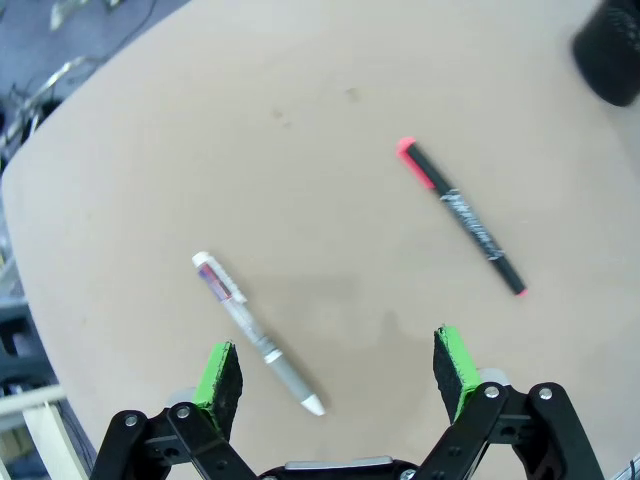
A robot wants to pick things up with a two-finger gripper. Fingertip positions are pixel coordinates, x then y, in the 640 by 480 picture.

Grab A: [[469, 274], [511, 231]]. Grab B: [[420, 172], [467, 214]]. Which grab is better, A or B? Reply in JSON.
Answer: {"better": "A", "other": "too_narrow"}

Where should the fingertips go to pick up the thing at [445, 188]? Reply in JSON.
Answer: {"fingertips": [[433, 233], [475, 180]]}

